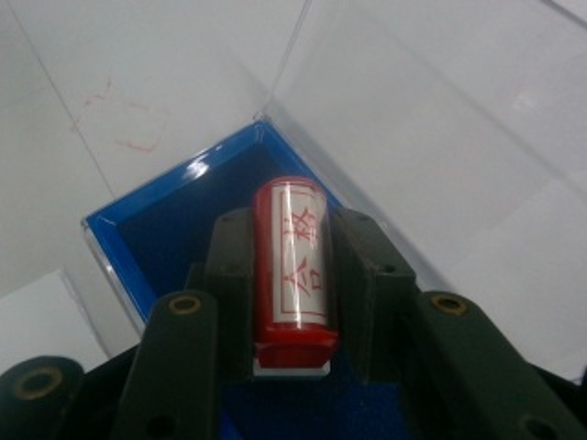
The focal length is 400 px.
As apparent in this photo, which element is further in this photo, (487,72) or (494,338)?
(487,72)

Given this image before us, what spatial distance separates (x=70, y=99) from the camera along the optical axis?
186 mm

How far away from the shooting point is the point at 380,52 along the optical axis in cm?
21.2

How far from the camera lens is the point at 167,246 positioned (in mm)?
141

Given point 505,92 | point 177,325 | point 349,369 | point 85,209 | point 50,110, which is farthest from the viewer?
point 505,92

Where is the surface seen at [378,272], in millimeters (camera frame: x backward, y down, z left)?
(-73, 9, -15)

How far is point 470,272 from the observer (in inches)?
6.45

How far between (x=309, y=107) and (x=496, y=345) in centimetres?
15.2

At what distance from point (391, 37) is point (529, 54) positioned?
7.2 cm

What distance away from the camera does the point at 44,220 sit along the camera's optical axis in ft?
0.52

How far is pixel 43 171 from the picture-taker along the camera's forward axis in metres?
0.17

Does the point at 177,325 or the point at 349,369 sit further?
the point at 349,369

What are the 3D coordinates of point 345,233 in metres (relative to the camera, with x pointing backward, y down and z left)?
(-0.086, 0.003, -0.011)

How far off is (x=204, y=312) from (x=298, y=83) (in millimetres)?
159

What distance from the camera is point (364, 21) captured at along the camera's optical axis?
0.728 ft

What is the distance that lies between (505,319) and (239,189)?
0.11m

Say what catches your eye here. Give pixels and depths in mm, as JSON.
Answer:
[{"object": "red seal stamp", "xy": [290, 263], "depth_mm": 84}]

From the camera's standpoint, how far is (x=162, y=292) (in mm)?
134
